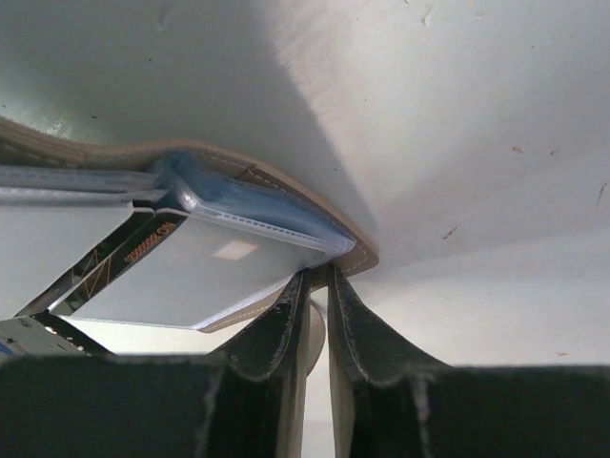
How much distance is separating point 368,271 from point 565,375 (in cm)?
11.5

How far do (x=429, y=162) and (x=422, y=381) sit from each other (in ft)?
0.293

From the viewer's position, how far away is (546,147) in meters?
0.101

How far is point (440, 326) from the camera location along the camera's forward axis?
15.9cm

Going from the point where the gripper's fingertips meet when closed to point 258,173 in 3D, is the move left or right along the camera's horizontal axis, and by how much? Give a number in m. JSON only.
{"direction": "left", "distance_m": 0.018}

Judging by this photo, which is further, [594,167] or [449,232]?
[449,232]

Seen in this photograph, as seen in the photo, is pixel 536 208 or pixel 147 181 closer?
pixel 147 181

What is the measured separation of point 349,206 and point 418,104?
39mm

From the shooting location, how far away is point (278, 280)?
143mm

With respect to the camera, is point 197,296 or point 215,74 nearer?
point 215,74

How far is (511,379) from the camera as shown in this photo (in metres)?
0.031

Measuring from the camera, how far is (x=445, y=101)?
0.327 ft

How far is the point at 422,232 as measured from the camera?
0.424 feet

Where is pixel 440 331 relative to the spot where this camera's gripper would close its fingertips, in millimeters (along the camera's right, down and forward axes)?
(49, 24, 11)

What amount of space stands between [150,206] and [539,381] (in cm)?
8.4

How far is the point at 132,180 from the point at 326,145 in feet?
0.172

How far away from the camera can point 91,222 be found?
8.9cm

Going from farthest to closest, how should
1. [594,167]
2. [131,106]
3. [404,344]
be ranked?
[131,106] > [594,167] > [404,344]

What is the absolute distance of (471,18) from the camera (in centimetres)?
8.6

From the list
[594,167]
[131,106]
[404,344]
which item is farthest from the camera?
[131,106]

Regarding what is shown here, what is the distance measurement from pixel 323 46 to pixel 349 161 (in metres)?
0.033

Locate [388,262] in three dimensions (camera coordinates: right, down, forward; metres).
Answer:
(0.029, 0.012, 0.142)

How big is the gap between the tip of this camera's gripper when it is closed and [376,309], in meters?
0.030

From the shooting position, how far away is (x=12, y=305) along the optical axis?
108 millimetres

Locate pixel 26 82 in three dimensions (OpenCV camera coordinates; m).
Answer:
(-0.084, -0.044, 0.126)

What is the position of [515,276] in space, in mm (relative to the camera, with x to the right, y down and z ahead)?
(70, 16, 133)

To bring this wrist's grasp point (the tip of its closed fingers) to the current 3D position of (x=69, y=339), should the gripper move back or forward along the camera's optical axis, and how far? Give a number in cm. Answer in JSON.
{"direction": "forward", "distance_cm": 9.2}
